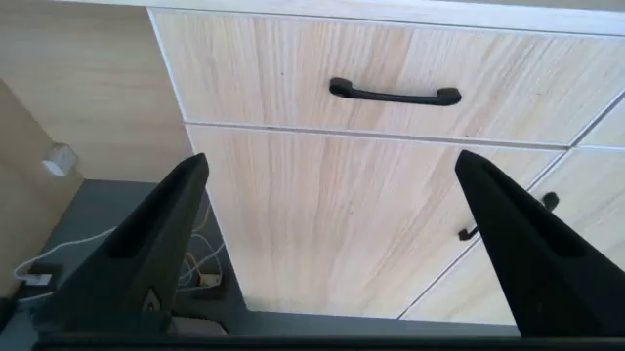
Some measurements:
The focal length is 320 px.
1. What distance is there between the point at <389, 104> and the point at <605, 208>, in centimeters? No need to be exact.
49 centimeters
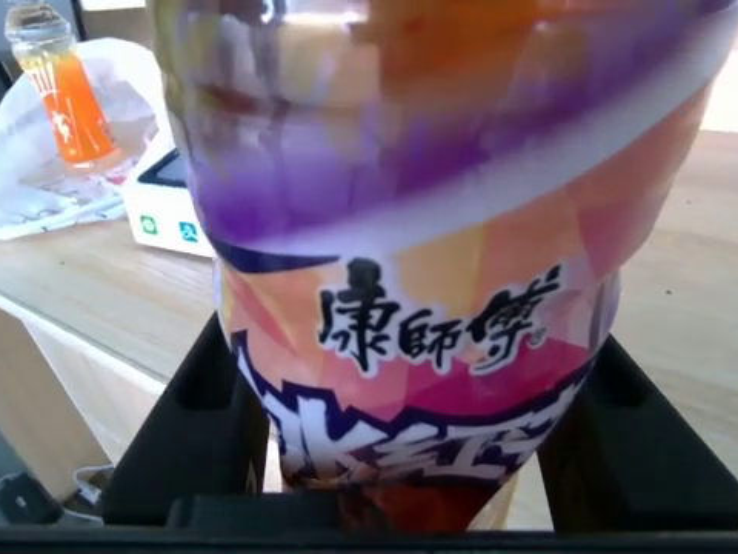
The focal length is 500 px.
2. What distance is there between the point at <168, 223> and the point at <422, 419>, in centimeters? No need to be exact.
40 centimeters
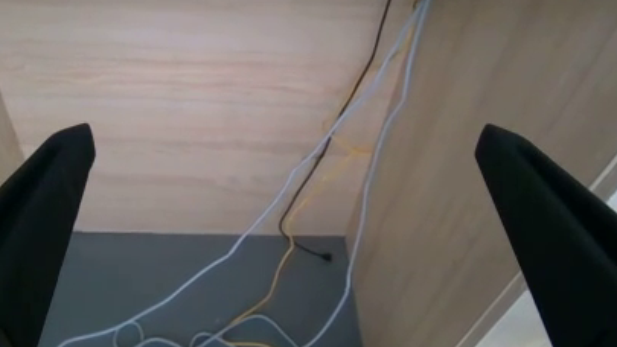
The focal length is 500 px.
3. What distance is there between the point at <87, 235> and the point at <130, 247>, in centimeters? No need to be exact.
11 centimeters
